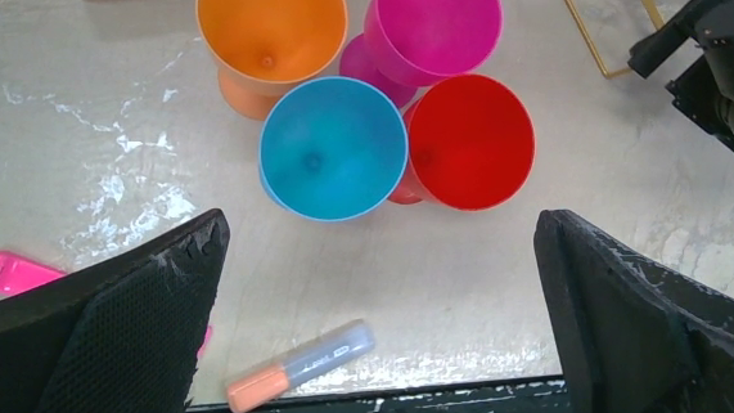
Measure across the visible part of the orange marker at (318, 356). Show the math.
Physical size ≈ 11.7 cm
Edge pixels: (228, 400), (370, 331)
Size in the image = √((370 - 228)² + (400 - 331)²) = 158 px
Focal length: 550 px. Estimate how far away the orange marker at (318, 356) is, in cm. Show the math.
Distance = focal length × physical size / size in the image = 550 × 11.7 / 158 = 40.7 cm
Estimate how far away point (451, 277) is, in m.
0.492
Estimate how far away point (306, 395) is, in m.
0.442
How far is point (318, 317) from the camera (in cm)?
45.3
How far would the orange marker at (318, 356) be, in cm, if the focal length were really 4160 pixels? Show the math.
Distance = focal length × physical size / size in the image = 4160 × 11.7 / 158 = 308.1 cm
